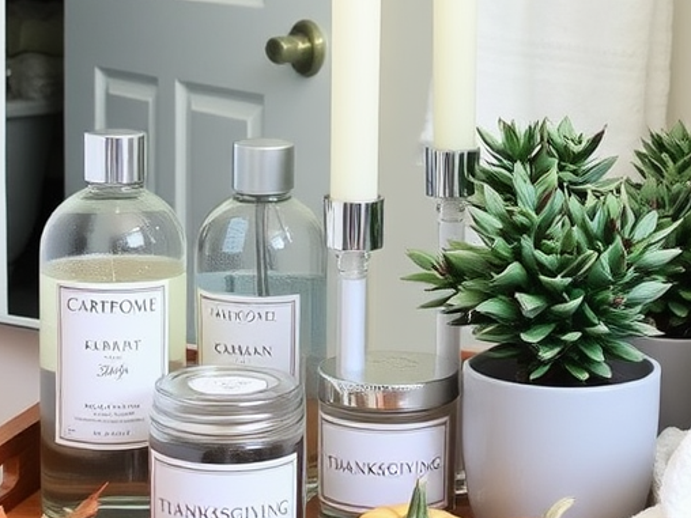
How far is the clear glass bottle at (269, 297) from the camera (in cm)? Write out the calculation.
Edge pixels: (247, 140), (309, 495)
Physical size: about 22.4 cm
Apparent size = sqrt((309 - 247)^2 + (495 - 140)^2) = 360 px
Focal length: about 1620 px
Distance = focal length * physical size / apparent size = 1620 * 22.4 / 360 = 100.8 cm
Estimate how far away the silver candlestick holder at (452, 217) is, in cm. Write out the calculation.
Edge pixels: (450, 150), (450, 374)
Physical size: about 13.0 cm
Apparent size = 374 - 150 = 224 px
Distance = focal length * physical size / apparent size = 1620 * 13.0 / 224 = 94.0 cm
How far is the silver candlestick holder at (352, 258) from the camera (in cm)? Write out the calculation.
Edge pixels: (353, 200), (346, 379)
Physical size: about 10.2 cm
Apparent size = sqrt((353 - 346)^2 + (379 - 200)^2) = 179 px
Distance = focal length * physical size / apparent size = 1620 * 10.2 / 179 = 92.3 cm
